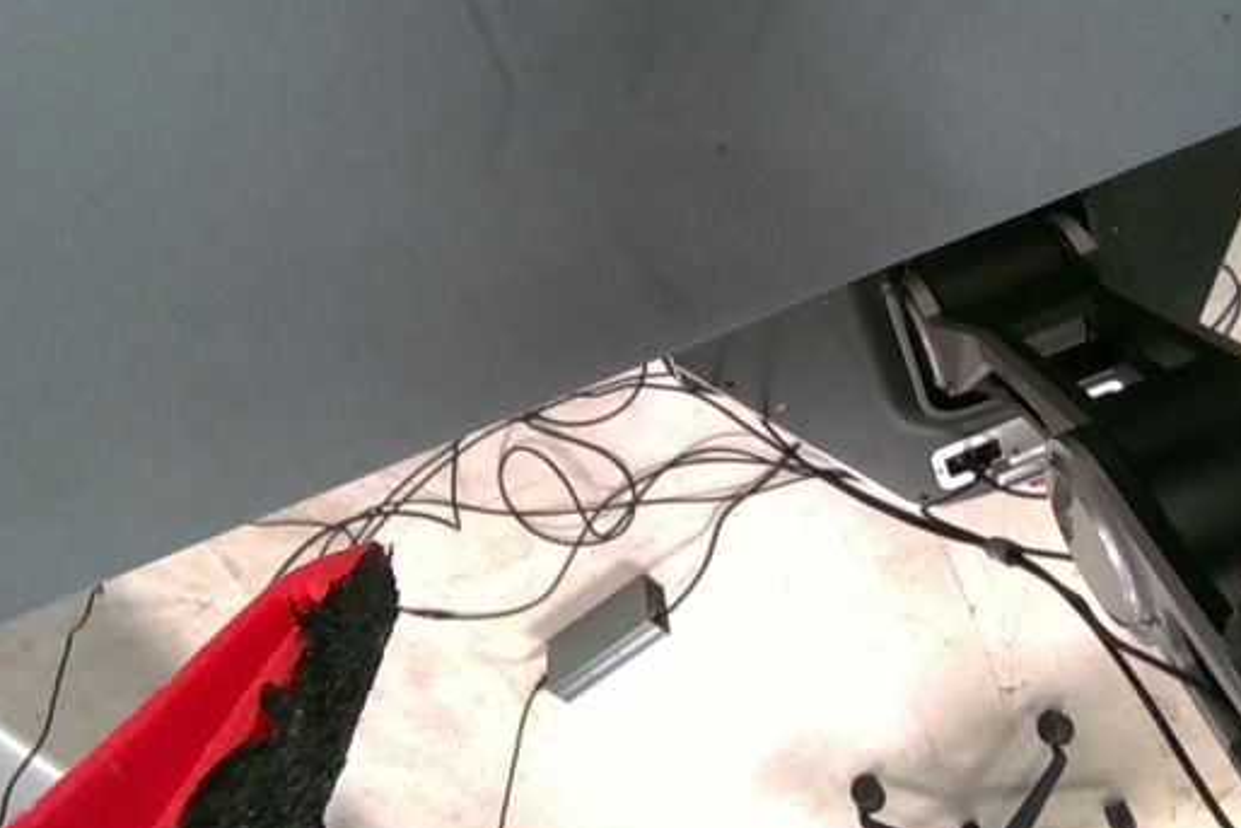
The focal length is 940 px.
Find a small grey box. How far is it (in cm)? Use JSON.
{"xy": [602, 638], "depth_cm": 144.7}
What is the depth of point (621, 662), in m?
1.453
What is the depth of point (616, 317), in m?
0.208
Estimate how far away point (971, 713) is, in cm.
178.3
